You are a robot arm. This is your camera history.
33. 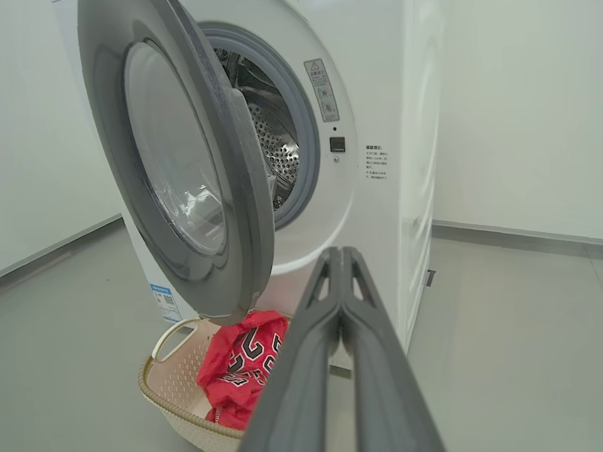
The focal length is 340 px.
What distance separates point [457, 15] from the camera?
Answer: approx. 80.5cm
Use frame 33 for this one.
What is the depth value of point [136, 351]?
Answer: approx. 81.6cm
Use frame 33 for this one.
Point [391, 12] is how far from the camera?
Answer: approx. 36.9cm
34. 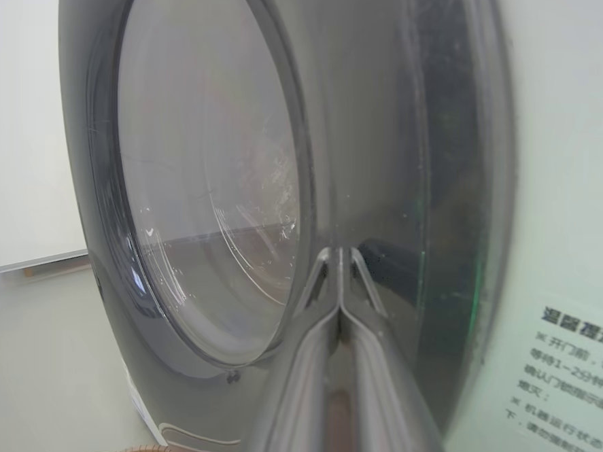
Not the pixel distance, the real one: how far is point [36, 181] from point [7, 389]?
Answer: approx. 51.9cm
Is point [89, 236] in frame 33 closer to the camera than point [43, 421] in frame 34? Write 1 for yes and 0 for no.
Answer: 0
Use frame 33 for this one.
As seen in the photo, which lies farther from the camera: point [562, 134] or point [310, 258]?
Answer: point [562, 134]
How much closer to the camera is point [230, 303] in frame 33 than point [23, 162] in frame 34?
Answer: 49.5cm
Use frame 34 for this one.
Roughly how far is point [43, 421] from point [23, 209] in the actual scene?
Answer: approx. 56.3cm
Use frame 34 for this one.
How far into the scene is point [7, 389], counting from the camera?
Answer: approx. 68.5cm
